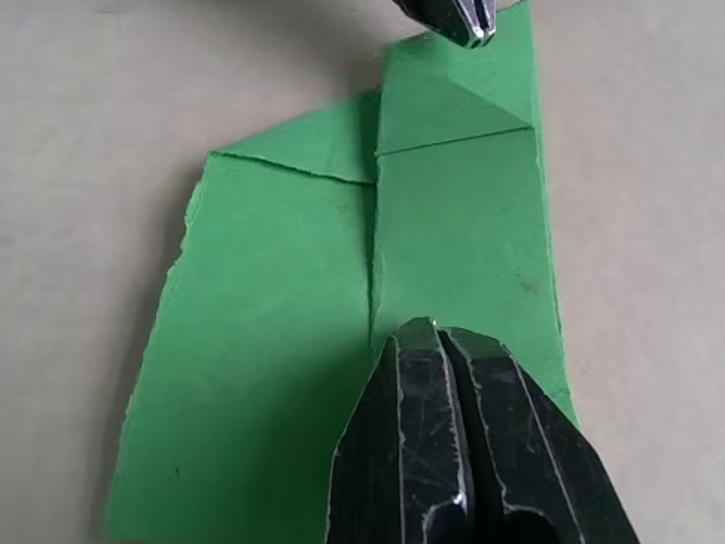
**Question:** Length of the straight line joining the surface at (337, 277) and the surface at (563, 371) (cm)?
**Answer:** approximately 4.6 cm

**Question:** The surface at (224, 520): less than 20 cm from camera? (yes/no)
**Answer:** yes

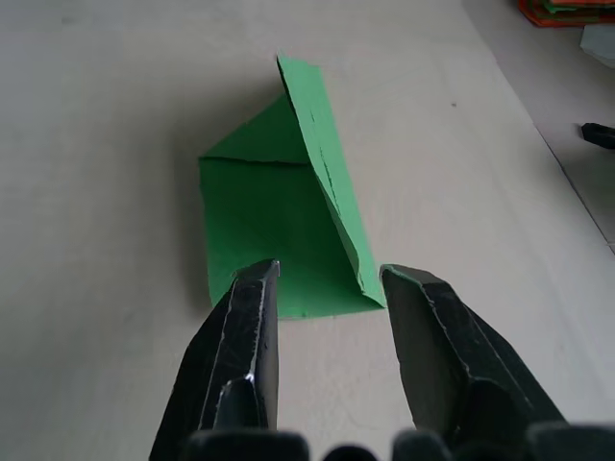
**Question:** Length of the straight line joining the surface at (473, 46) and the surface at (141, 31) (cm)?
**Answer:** approximately 21.2 cm

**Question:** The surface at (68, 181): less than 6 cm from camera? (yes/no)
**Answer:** no

